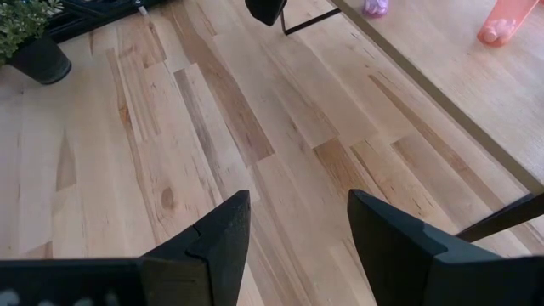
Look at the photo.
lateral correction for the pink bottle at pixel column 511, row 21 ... Right.
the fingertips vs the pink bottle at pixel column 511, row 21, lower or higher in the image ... Lower.
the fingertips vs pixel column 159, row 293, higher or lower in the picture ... Higher.
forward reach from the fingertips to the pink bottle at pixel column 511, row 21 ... 13.7 centimeters.
